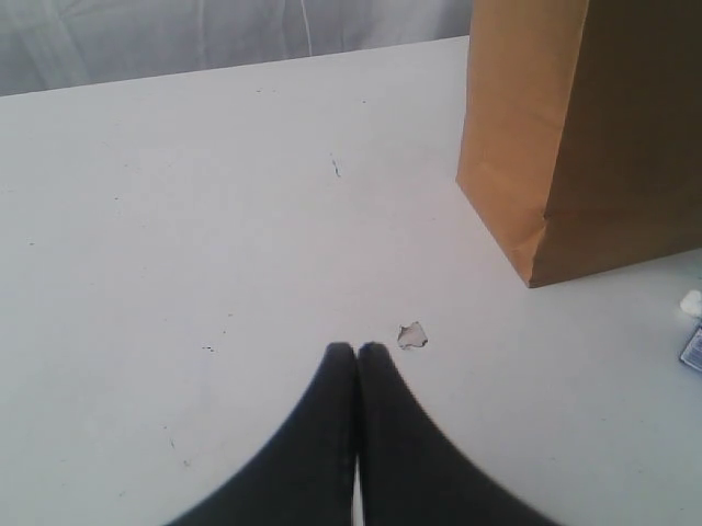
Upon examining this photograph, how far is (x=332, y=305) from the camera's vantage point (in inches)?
16.19

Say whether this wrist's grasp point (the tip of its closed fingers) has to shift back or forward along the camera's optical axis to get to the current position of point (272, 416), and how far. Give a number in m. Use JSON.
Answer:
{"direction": "forward", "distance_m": 0.225}

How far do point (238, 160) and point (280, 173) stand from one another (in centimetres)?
5.4

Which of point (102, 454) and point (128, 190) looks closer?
point (102, 454)

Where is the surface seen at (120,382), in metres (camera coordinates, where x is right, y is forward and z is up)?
(-0.155, 0.370, -0.098)

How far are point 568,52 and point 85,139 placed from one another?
0.526 m

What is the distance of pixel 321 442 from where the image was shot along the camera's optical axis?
78 mm

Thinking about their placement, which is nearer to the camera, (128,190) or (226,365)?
(226,365)

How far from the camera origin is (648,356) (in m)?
0.362

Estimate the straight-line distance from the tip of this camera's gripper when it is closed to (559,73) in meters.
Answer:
0.241

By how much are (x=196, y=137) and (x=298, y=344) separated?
1.036ft

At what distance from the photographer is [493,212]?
1.419ft

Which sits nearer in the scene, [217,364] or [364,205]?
[217,364]

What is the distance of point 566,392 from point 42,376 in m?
0.352

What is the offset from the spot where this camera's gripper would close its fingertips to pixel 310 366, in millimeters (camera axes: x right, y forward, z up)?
(-28, 251, -56)

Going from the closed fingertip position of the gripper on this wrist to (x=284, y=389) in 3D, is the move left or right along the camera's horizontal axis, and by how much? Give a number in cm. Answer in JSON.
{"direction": "left", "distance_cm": 4.4}

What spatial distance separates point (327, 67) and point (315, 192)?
265 mm

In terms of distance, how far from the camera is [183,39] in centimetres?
76.0

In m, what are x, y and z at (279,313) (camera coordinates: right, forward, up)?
(-0.053, 0.408, -0.057)

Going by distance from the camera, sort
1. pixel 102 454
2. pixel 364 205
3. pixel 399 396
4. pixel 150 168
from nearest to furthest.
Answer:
pixel 399 396 → pixel 102 454 → pixel 364 205 → pixel 150 168

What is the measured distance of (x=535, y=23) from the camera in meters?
0.299

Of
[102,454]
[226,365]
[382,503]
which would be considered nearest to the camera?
[382,503]

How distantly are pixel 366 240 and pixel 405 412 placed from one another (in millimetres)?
376

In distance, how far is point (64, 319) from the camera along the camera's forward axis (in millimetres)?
415

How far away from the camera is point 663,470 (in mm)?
307

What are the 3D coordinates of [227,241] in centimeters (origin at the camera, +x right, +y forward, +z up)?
(-10.6, 47.1, -0.3)

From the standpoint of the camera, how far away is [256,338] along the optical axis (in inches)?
15.41
